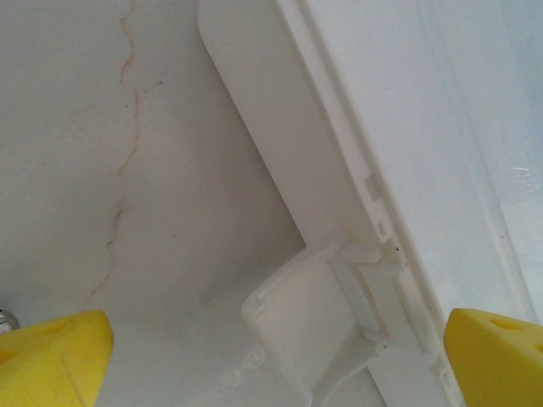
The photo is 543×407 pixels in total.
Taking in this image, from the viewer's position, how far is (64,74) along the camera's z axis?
118mm

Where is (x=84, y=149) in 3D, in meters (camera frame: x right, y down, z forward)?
(-0.069, -0.020, 0.122)

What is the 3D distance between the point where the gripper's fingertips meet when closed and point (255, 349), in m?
0.070

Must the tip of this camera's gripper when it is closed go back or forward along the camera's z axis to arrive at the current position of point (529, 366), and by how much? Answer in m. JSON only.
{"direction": "back", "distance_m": 0.029}

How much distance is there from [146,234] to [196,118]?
5.2cm

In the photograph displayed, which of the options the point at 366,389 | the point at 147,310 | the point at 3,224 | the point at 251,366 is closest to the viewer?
the point at 3,224

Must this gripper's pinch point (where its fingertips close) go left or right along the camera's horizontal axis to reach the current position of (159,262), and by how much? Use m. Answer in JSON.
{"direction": "left", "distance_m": 0.047}

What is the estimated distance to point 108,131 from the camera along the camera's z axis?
0.410 feet

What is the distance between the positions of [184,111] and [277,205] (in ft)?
0.190

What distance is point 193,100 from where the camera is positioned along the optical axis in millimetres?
138

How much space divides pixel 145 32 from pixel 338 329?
13.5 cm

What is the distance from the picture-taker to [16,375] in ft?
0.203

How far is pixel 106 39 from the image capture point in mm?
124

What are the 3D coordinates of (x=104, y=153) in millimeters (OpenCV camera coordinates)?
(-63, -19, 125)

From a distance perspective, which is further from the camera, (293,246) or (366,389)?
(366,389)

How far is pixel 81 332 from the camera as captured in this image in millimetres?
81

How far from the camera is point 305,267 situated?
11.3 cm

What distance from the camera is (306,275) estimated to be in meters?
0.114

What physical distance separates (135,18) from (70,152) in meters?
0.057

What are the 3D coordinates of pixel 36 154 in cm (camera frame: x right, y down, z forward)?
(-8.2, -1.7, 11.5)

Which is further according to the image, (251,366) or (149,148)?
(251,366)

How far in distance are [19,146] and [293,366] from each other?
0.395 feet

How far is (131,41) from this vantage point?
5.02 inches

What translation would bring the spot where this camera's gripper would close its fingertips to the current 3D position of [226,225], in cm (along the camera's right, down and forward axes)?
(-2.1, -2.5, 5.3)

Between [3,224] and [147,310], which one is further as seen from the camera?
[147,310]

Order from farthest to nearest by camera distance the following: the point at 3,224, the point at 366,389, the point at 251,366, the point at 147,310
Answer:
the point at 366,389 > the point at 251,366 > the point at 147,310 > the point at 3,224
